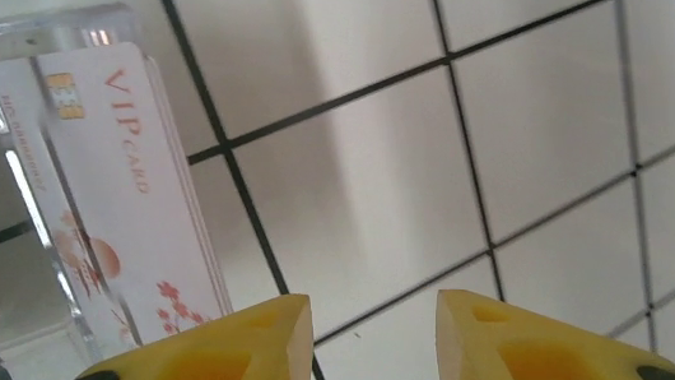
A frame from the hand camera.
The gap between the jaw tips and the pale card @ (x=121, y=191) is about three inches.
